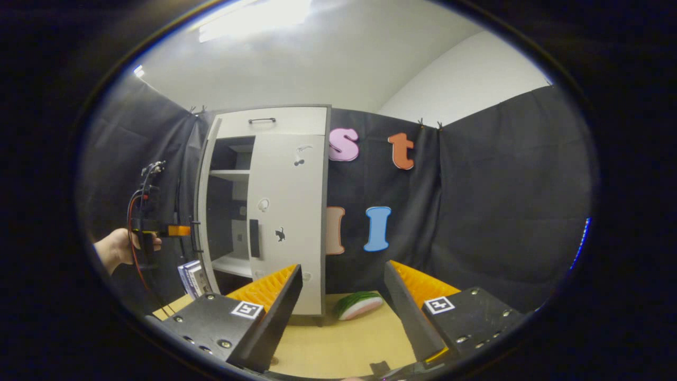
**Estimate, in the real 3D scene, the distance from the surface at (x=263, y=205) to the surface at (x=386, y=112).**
2.472 meters

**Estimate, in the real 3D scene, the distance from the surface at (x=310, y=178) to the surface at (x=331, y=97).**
2.428 meters

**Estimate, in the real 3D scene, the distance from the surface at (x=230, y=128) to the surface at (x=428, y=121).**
1.606 meters

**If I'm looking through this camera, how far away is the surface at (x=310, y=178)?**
0.570 meters

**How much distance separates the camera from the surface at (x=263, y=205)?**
0.537 meters

